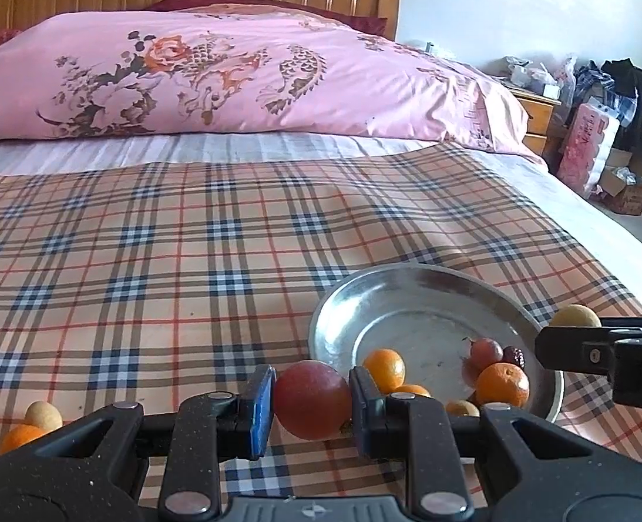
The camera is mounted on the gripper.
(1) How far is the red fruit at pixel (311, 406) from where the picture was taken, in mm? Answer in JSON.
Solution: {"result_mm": 130}
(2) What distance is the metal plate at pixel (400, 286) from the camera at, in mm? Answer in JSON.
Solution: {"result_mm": 407}
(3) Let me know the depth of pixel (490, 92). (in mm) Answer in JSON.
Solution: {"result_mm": 1096}
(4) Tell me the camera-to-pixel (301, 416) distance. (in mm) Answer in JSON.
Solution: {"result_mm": 130}
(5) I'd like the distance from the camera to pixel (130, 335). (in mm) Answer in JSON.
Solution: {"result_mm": 332}
